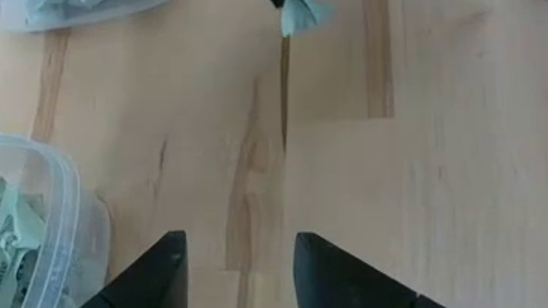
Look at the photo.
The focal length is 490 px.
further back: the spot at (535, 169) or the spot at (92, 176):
The spot at (92, 176).
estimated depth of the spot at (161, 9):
25.0 centimetres.
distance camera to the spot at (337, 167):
20.1 centimetres.
